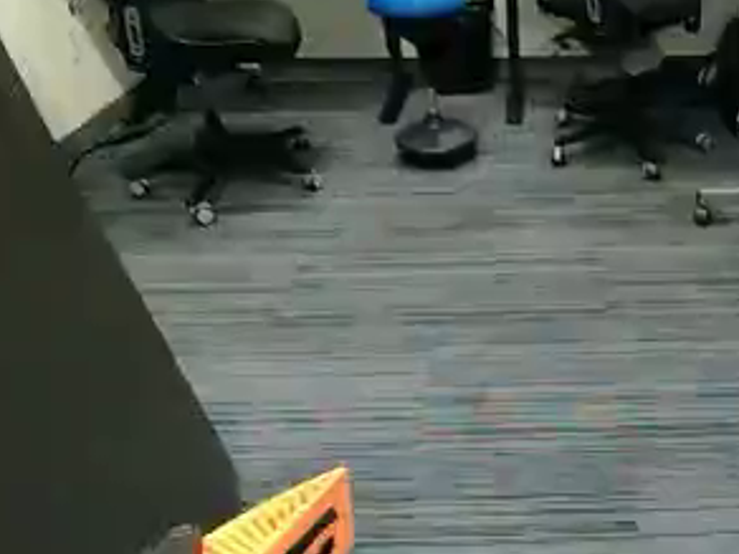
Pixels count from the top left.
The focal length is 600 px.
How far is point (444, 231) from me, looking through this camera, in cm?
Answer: 201.8 centimetres
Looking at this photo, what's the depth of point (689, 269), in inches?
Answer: 63.5 inches
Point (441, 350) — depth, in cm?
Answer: 155.0 centimetres
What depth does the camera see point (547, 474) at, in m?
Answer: 1.167 metres
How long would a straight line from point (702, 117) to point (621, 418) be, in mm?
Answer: 1839 millimetres
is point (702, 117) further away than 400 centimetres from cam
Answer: no
